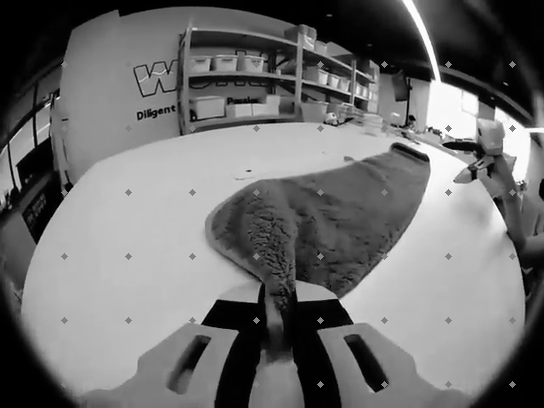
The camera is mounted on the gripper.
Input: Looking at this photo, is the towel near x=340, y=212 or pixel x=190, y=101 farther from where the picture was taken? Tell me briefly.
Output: Pixel x=190, y=101, it's more distant.
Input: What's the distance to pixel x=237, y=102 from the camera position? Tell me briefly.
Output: Around 235.6 centimetres.
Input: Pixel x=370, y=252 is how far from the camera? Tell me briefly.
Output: Roughly 14.6 centimetres.
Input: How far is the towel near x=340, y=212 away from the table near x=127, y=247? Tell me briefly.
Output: Around 24.0 centimetres.
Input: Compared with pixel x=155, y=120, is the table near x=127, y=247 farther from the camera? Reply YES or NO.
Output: NO
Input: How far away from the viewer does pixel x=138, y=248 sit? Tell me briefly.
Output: 14.6 centimetres.
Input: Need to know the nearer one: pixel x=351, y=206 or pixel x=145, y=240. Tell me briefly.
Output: The closer one is pixel x=145, y=240.
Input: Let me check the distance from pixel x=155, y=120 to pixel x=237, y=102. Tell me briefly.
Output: Around 123.3 centimetres, point to point.
